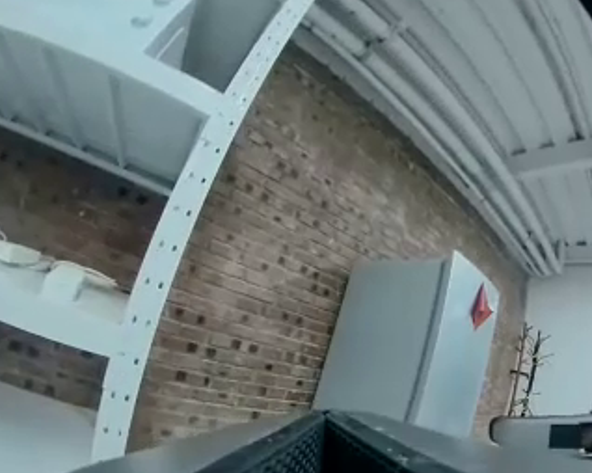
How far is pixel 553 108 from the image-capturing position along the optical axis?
1.44 m

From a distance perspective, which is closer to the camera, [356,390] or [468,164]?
[356,390]

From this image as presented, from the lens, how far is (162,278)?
0.40 metres

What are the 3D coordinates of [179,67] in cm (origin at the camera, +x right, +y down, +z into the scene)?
(-34.6, -50.7, 76.7)

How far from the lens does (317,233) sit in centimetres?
138.6

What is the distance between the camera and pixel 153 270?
0.40 m

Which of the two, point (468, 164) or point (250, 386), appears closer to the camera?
point (250, 386)

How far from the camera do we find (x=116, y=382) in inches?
13.43

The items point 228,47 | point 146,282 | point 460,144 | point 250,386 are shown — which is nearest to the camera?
point 146,282

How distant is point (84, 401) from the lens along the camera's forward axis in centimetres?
79.0

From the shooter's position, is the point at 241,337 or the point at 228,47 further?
the point at 241,337

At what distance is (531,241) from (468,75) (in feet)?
6.02

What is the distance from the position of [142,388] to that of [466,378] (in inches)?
50.32

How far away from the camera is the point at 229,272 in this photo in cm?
114.6

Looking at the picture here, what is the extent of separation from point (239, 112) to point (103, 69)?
254 millimetres

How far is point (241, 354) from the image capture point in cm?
111.9

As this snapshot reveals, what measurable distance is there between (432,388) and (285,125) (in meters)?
1.31

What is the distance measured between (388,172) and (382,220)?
12.77 inches

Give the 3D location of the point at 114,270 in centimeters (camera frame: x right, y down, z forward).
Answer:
(-66.3, 10.9, 93.2)

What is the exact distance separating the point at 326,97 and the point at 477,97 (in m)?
1.12

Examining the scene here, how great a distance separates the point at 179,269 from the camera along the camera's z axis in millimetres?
1047

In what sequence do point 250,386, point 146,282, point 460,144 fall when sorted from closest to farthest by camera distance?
1. point 146,282
2. point 250,386
3. point 460,144

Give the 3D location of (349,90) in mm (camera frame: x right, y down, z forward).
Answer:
(308, -895, 1624)
